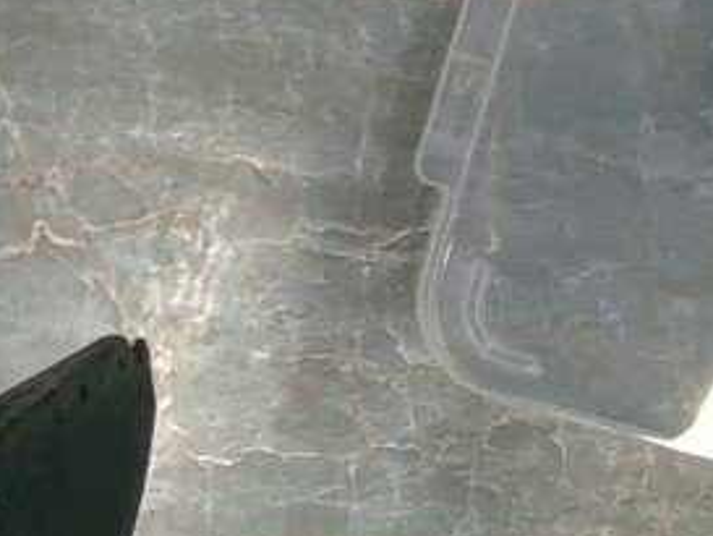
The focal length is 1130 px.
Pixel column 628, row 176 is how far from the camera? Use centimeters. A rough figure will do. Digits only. 31
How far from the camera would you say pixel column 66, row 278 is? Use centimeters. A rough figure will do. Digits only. 31
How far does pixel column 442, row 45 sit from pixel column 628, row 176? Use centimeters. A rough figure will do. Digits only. 6
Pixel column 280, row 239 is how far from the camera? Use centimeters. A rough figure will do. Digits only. 31
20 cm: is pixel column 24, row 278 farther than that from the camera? Yes.
